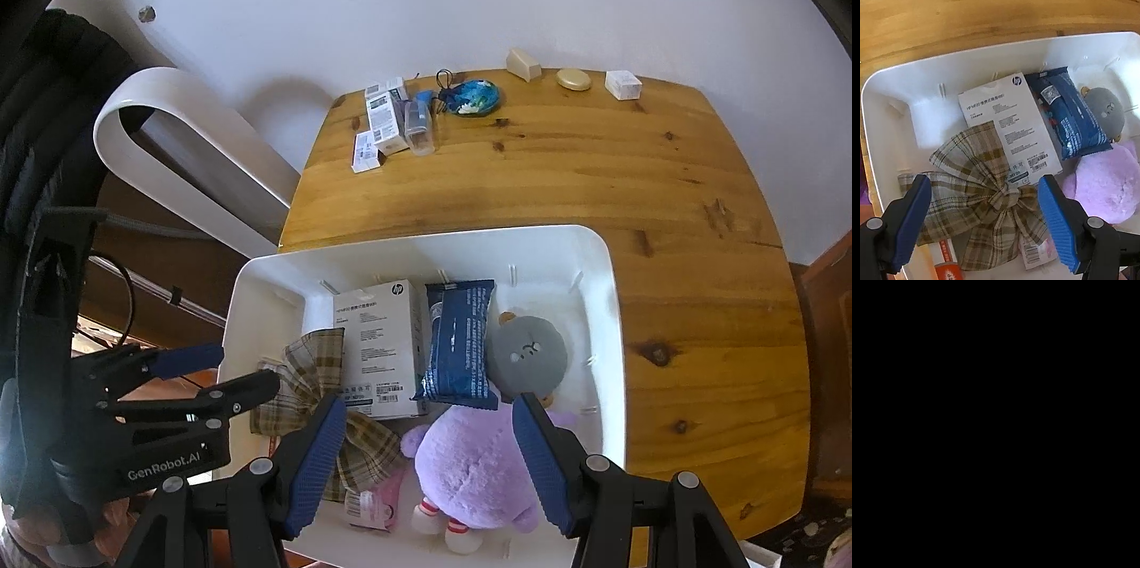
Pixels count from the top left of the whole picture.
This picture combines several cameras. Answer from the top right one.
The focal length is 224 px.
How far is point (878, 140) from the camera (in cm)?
16.9
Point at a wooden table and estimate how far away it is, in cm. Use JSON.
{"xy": [1055, 0], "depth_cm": 28.8}
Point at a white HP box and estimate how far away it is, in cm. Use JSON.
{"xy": [1011, 127], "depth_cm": 22.1}
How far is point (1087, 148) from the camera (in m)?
0.217
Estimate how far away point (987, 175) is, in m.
0.193
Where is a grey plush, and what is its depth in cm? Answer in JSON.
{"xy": [1105, 112], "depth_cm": 23.8}
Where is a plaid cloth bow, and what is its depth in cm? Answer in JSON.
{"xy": [982, 192], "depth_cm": 19.3}
